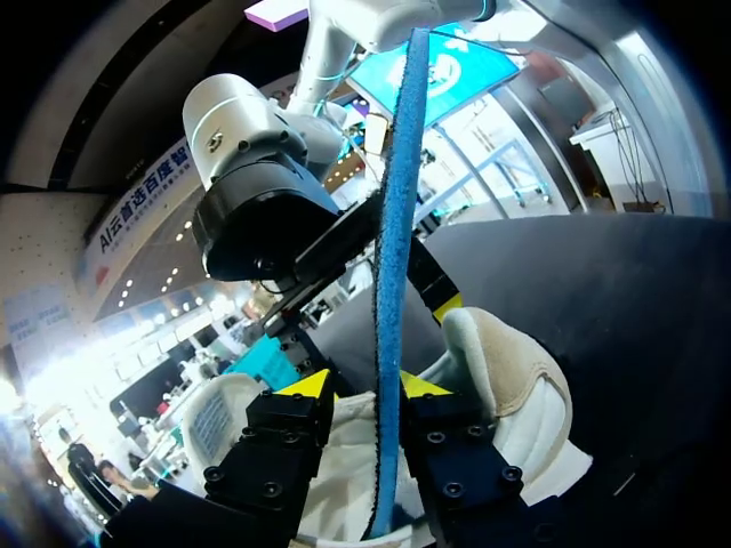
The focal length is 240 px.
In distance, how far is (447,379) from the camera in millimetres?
112

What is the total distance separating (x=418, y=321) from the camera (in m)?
0.404

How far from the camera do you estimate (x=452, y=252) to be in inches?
22.22

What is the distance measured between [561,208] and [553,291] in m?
2.096

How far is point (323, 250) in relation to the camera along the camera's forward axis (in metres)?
0.150

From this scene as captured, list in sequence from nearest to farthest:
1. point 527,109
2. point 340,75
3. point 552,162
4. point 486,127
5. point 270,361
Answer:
point 340,75, point 270,361, point 527,109, point 552,162, point 486,127

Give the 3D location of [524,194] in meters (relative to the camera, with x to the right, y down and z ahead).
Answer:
(2.125, -1.121, 2.534)

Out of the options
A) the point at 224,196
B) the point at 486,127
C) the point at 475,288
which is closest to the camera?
the point at 224,196

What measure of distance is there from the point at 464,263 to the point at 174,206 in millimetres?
6553

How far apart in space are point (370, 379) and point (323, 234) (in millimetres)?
269

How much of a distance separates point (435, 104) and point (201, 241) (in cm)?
155.5

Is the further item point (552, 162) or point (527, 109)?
point (552, 162)

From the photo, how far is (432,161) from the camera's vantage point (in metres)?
2.609

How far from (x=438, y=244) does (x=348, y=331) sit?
1.246ft

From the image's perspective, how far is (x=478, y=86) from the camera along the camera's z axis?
3.402ft

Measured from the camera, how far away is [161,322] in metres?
4.465

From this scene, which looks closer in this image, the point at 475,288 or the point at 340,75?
the point at 475,288

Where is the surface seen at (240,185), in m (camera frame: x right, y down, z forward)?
(-0.055, -0.042, 0.092)

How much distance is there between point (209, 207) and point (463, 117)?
13.020 ft

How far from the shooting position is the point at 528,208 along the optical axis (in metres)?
2.199

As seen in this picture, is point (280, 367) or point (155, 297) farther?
point (155, 297)

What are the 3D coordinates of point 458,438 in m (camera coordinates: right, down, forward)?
(0.031, 0.052, 0.062)

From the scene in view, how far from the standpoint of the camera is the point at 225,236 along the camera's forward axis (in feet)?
0.301
